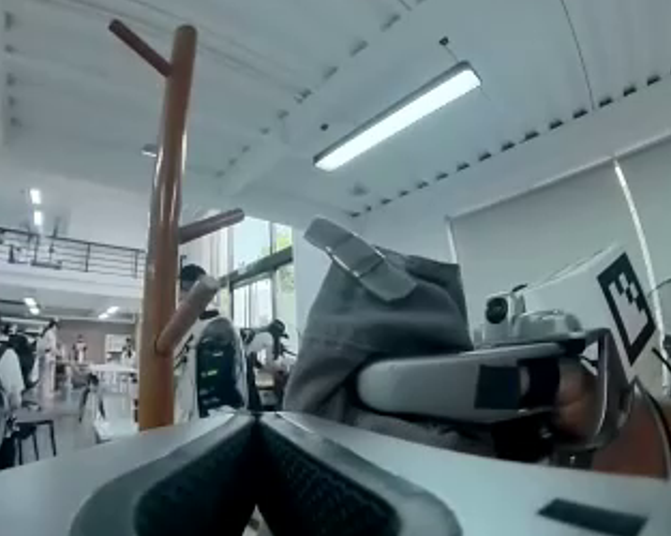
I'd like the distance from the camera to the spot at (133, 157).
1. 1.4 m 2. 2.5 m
2
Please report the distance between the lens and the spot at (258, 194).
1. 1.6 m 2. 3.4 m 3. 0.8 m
2
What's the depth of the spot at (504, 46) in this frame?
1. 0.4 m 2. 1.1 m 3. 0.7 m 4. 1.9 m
4
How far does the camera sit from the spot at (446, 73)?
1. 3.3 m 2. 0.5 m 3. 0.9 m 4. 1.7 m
4
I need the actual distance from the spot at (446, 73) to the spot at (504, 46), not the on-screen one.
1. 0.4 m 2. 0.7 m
2
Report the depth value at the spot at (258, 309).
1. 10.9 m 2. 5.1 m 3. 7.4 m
2
